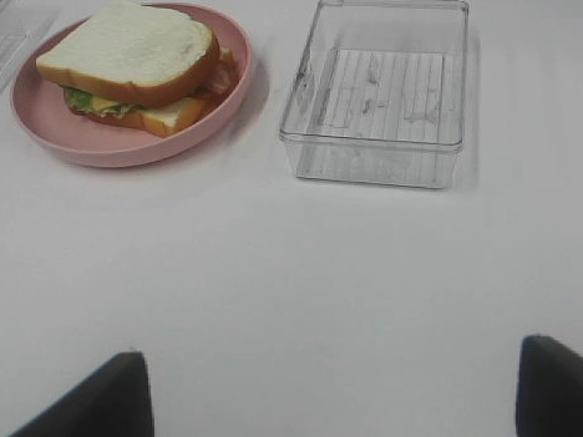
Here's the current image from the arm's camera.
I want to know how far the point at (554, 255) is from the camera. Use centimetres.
41.1 cm

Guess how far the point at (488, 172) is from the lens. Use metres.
0.467 m

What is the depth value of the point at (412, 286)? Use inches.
16.0 in

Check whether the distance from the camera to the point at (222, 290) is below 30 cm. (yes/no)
no

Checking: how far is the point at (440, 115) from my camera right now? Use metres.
0.515 m

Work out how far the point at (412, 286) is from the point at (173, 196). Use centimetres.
19.7 cm

